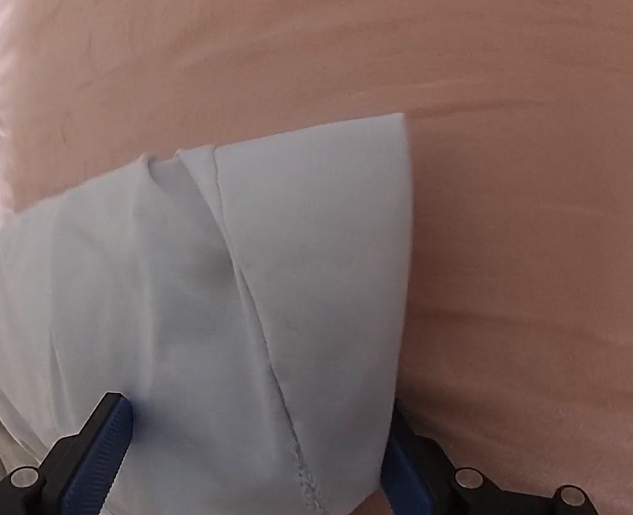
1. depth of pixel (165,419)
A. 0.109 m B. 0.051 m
A.
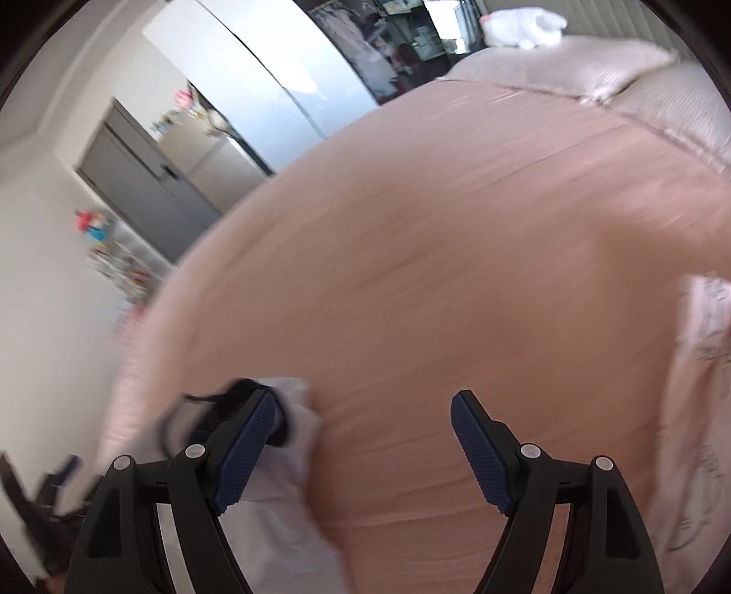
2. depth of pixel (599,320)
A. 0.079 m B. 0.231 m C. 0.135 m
C.
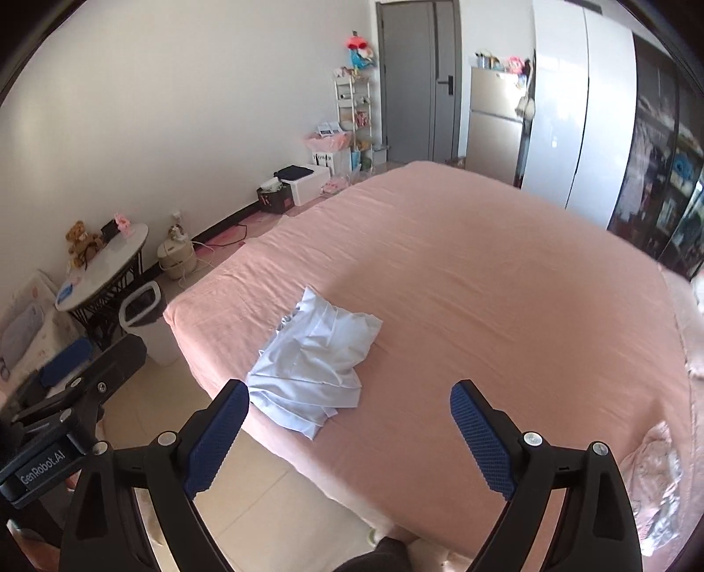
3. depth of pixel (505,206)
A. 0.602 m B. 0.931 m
B.
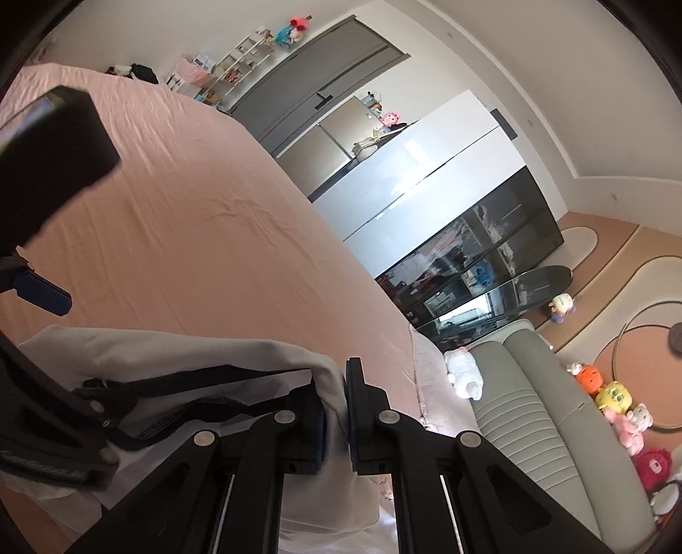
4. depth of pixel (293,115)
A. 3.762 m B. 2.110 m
B.
